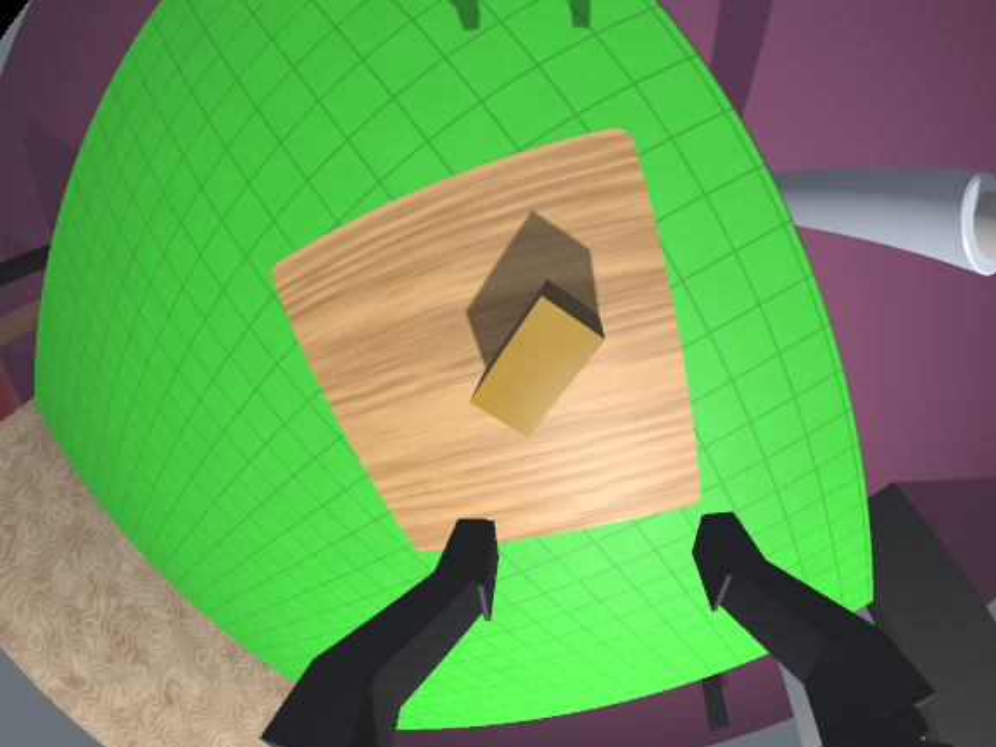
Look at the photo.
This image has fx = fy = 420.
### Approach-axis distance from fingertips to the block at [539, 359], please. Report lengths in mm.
149 mm

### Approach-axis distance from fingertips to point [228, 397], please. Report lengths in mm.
216 mm

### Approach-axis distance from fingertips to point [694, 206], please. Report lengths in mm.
195 mm

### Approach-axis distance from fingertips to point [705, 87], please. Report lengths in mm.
192 mm

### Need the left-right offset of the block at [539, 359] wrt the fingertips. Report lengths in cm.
1.7 cm to the left

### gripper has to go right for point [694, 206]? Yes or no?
yes

